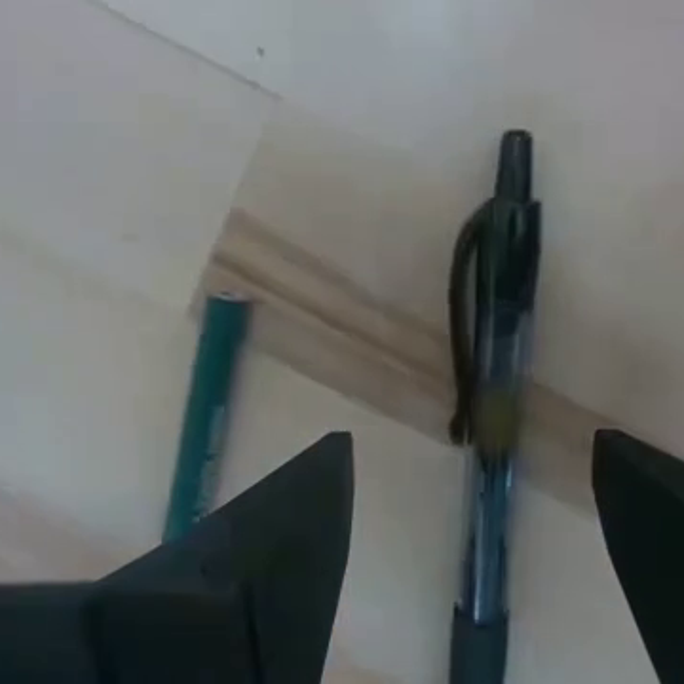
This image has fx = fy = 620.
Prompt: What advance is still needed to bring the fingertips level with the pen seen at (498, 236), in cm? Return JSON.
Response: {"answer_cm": 0.9}

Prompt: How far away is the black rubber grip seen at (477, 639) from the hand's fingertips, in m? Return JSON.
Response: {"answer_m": 0.043}

